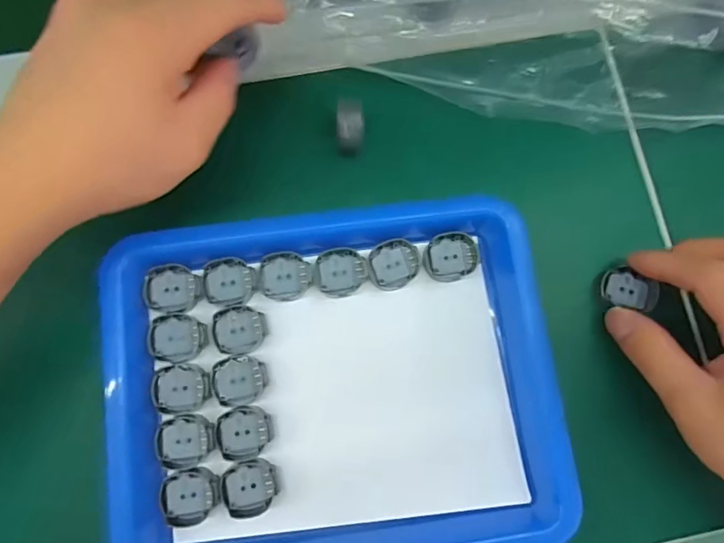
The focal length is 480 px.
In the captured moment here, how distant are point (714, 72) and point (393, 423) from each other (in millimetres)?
292

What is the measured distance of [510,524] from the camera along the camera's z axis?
238 mm

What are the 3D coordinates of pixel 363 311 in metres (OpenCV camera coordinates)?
(0.000, 0.022, 0.260)

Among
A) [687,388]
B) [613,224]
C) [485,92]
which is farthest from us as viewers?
[613,224]

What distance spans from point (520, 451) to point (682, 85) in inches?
9.55

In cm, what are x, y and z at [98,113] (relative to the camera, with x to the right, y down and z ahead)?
(-9.4, -5.6, 16.7)

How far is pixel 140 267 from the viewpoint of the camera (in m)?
0.24

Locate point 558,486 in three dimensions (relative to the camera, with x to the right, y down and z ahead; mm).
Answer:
(95, 104, 236)

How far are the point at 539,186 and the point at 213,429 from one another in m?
0.26

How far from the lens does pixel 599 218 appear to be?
319mm

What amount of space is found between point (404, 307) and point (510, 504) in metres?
0.11

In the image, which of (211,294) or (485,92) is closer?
(211,294)

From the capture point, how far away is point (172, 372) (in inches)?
9.50

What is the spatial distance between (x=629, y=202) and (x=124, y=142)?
28.8cm

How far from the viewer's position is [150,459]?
0.756 ft

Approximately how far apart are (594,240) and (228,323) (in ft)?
0.79

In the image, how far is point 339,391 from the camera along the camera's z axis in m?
0.25

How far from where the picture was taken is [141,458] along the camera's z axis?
0.23 meters

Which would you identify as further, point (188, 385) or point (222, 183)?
point (222, 183)

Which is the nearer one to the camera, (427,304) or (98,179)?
(98,179)

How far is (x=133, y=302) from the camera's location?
0.24 metres

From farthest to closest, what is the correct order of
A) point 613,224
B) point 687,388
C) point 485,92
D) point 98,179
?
point 613,224, point 485,92, point 687,388, point 98,179

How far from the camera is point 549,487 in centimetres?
24.0
